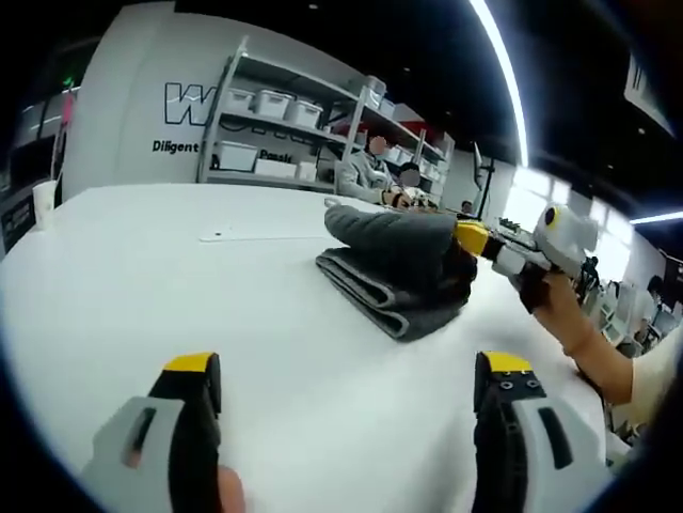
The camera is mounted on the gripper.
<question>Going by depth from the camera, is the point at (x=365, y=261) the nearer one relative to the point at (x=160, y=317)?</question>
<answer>no</answer>
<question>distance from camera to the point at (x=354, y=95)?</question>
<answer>approximately 211.8 cm</answer>
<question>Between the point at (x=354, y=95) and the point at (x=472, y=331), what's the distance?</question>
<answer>approximately 271.0 cm</answer>
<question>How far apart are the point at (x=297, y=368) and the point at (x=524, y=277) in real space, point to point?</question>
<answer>approximately 24.6 cm</answer>
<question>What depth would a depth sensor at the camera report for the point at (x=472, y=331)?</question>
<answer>approximately 23.2 cm</answer>
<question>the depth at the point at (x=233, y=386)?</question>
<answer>approximately 10.9 cm</answer>
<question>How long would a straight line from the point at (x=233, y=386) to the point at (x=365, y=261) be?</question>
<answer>approximately 19.9 cm</answer>
